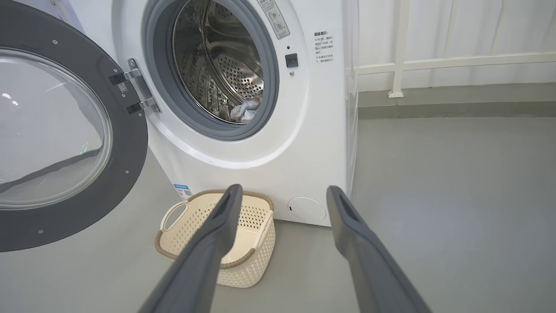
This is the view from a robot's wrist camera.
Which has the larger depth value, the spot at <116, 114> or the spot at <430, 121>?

The spot at <430, 121>.

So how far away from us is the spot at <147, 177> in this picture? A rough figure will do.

1048mm.

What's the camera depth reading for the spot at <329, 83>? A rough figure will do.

366mm.

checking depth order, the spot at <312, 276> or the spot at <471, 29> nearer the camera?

The spot at <312, 276>.

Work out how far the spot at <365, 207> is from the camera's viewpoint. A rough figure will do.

643mm.

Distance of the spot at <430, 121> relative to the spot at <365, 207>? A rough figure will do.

677mm.

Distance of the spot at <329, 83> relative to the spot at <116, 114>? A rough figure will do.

465mm.

